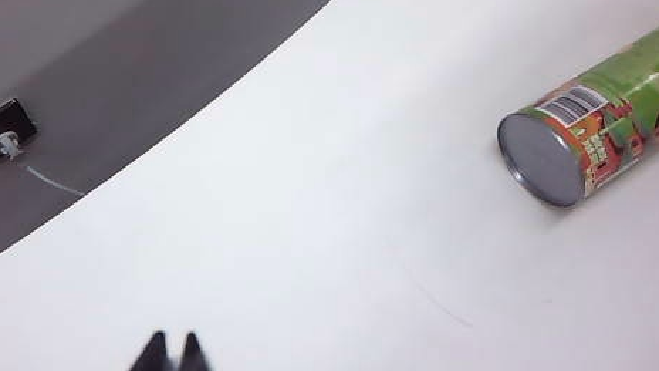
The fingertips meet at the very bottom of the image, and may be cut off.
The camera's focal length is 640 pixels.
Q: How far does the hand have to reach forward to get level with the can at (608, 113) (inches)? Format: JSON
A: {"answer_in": 10.8}
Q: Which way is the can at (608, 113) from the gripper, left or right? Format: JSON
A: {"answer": "right"}
